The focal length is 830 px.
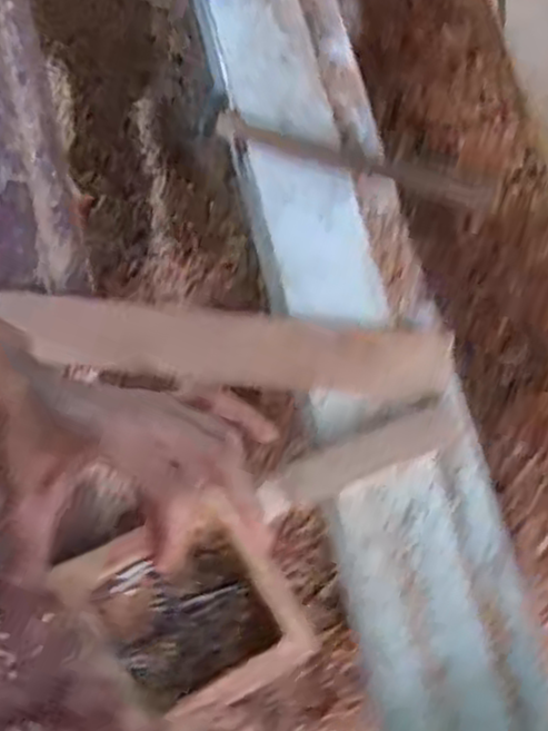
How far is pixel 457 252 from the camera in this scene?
1.232 metres

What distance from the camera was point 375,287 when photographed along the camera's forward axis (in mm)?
753

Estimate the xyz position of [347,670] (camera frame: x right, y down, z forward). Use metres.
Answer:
(0.094, 0.393, 1.043)

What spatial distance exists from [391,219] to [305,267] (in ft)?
0.350

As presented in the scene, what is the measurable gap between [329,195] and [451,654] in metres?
0.421

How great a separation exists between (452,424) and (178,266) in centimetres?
57.2

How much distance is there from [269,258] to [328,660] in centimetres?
56.2

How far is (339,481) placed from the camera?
688mm

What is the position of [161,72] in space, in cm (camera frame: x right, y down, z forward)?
(-18.2, -46.7, 137.2)

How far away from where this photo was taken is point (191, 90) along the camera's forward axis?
4.305 feet

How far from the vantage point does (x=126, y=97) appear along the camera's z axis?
137.6cm

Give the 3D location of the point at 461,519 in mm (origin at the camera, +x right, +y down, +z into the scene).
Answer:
(160, 133, 703)

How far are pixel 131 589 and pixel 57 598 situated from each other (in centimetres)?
3.7

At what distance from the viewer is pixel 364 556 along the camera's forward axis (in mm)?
668

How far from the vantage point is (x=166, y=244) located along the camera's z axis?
120.9 cm

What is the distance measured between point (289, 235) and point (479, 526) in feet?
1.020

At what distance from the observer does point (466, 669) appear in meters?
0.645

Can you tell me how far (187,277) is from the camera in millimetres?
1172
